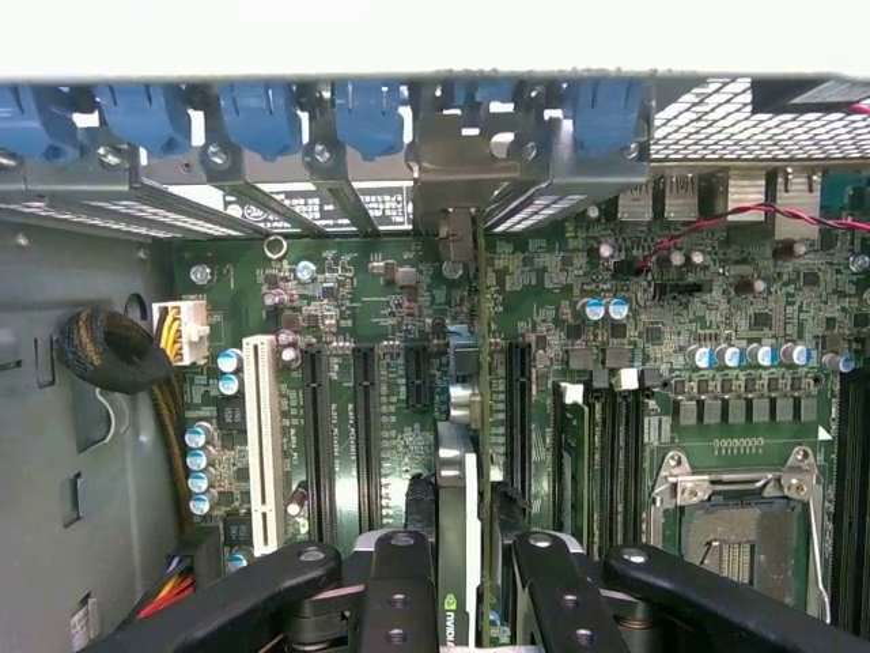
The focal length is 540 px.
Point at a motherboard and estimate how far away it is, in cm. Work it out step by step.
Location: (657, 402)
Edges: (192, 448), (842, 398)
Size in the image = √((842 − 192)² + (448 − 398)²) = 652 px
Real size ≈ 27.2 cm
Depth = focal length × real size ÷ size in the image = 540 × 27.2 ÷ 652 = 22.5 cm
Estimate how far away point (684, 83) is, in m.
0.108
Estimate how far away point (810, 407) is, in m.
0.221
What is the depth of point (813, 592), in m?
0.232
